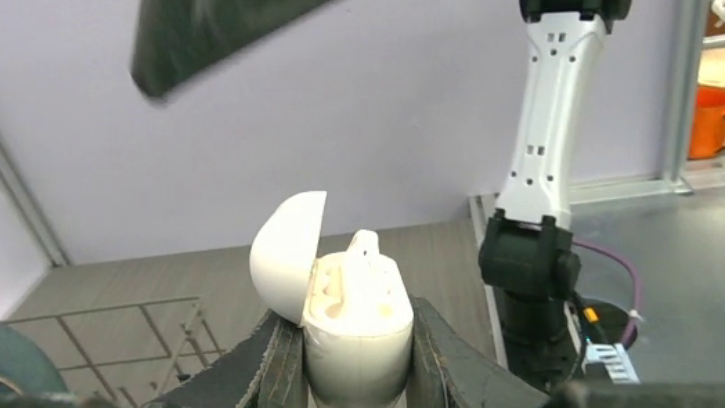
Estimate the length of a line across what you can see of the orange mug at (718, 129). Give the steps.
Real span: about 9.6 cm
Opposite edges: (715, 155), (724, 90)
Apparent span = sqrt((724 - 715)^2 + (155 - 90)^2) = 66 px
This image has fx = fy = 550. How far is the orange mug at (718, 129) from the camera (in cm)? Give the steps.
Depth = focal length * real span / apparent span = 550 * 9.6 / 66 = 80.0 cm
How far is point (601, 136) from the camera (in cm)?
77.2
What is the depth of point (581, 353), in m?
0.525
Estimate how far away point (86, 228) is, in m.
0.922
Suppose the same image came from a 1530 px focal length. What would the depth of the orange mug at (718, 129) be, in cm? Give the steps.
Depth = focal length * real span / apparent span = 1530 * 9.6 / 66 = 222.5 cm
